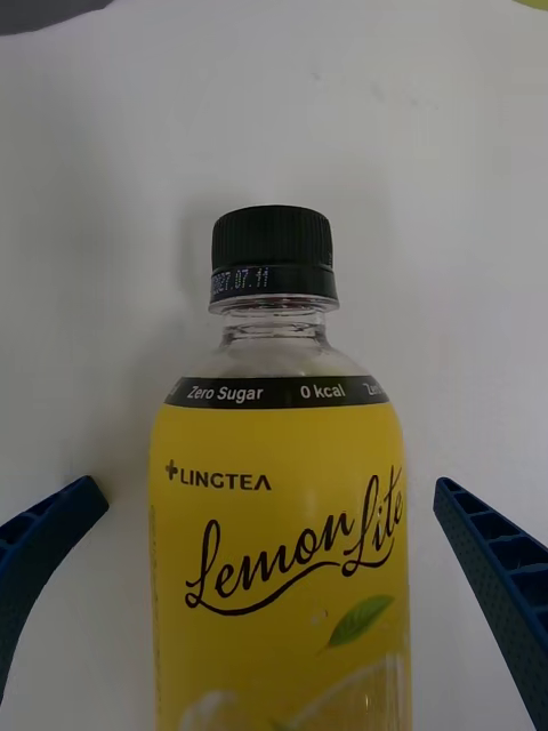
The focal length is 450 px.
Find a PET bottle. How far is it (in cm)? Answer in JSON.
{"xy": [281, 537], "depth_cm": 8.3}
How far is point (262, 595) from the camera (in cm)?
8.4
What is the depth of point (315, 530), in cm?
8.4
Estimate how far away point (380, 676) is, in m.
0.09
